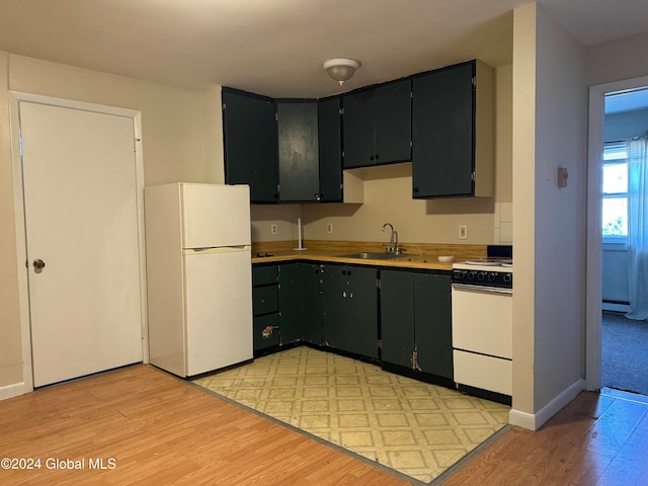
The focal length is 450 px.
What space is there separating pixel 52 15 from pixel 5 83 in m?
0.91

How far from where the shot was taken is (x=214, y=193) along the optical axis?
344 cm

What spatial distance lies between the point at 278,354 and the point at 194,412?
1.22 metres

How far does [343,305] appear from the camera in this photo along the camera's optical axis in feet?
12.4

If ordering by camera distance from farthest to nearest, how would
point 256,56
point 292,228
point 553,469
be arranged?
1. point 292,228
2. point 256,56
3. point 553,469

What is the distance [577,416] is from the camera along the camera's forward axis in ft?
8.83

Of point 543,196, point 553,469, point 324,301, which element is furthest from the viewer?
point 324,301

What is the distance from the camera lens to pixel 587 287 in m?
3.08

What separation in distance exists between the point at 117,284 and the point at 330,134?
226cm

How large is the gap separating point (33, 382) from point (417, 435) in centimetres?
269

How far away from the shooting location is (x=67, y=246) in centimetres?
336

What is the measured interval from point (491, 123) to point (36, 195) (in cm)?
337

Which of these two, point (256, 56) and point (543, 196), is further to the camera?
point (256, 56)

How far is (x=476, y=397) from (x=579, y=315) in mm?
908

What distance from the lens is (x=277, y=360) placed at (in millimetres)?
3809

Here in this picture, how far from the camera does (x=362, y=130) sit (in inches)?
155

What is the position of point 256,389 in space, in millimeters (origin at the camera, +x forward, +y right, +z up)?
(3186, -477, -1036)

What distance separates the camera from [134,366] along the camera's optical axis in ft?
12.3

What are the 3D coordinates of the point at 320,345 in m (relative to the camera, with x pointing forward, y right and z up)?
(4.04, -0.03, -0.92)

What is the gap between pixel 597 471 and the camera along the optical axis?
2113 millimetres

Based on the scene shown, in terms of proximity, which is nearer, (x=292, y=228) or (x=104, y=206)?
(x=104, y=206)

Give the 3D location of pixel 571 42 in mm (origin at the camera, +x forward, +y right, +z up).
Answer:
(2826, 1556, 1263)

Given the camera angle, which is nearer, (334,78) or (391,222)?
(334,78)
